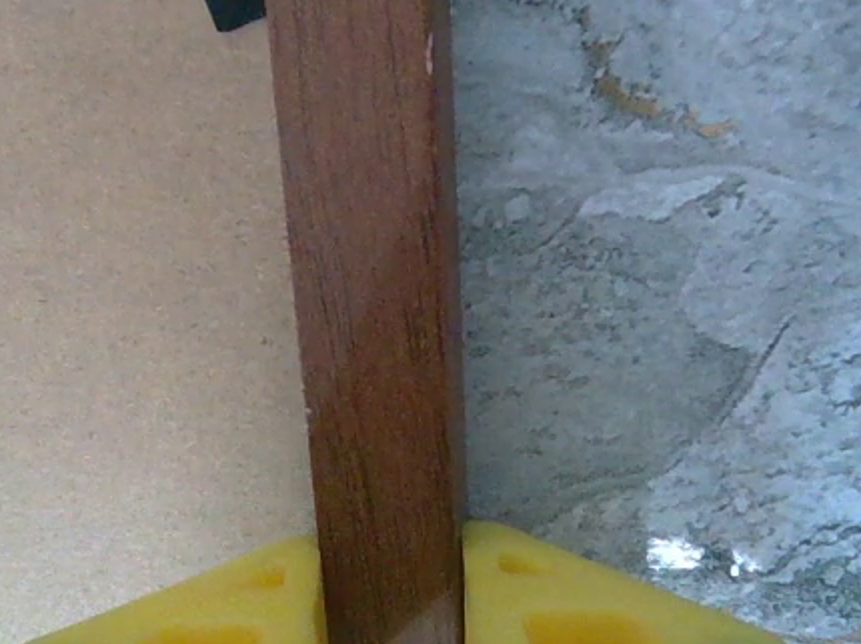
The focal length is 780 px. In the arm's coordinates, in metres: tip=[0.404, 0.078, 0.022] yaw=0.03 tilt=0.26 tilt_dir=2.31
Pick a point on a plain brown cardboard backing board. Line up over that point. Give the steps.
Plain brown cardboard backing board: at (23, 413)
Going straight down, the gripper lands at: (392, 568)
Offset right in the picture ≈ -0.052 m
Offset up in the picture ≈ 0.014 m
Picture right, in the arm's axes = (cos(yaw), sin(yaw)) = (cos(0.03), sin(0.03)) = (1.000, 0.030)
Picture up, in the arm's axes = (-sin(yaw), cos(yaw)) = (-0.030, 1.000)
Move = offset right · picture right + offset up · picture up = -0.052 · (1.000, 0.030) + 0.014 · (-0.030, 1.000) = (-0.052, 0.012) m
New position = tip + move = (0.404, 0.078) + (-0.052, 0.012) = (0.352, 0.090) m
Length of the move = √((-0.052)² + 0.012²) = 0.053 m
Lined up to begin with (within 0.02 m)? 0.053 ≥ 0.02, so no
